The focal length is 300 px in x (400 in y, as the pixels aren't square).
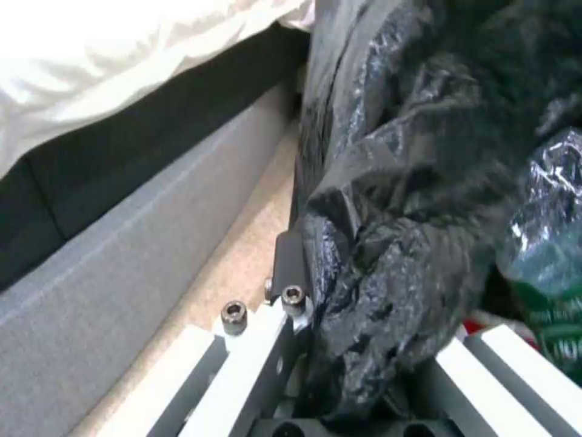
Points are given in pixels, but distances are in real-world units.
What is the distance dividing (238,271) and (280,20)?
0.443 m

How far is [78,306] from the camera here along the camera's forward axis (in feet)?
1.339

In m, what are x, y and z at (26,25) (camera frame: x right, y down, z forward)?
(-0.262, -0.145, 0.290)

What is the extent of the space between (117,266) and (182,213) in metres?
0.139

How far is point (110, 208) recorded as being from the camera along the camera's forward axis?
0.462 meters

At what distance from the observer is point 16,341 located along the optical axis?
0.356 meters

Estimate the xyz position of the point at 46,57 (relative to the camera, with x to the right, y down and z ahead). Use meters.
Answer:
(-0.255, -0.128, 0.305)

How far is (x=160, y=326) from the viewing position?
54.2 centimetres

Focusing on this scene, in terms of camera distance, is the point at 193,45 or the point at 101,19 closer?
the point at 101,19

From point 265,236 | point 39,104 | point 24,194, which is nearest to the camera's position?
point 39,104

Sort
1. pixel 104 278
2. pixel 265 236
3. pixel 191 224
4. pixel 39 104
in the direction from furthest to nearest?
pixel 265 236
pixel 191 224
pixel 104 278
pixel 39 104

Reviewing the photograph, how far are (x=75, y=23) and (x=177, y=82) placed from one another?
0.193m

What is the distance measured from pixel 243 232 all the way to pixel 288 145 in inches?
14.30

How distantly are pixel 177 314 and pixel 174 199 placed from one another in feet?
0.535

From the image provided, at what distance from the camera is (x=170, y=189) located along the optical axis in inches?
20.58

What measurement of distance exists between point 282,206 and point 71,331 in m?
0.478

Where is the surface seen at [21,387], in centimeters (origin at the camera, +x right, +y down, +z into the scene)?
(-34.1, 15.6, 36.9)

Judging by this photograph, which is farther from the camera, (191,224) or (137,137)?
(191,224)

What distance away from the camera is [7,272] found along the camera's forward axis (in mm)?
358

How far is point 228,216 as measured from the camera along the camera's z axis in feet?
2.309

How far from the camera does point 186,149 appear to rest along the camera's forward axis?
0.572 meters

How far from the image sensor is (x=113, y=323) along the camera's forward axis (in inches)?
18.02

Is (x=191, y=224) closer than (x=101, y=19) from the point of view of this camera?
No
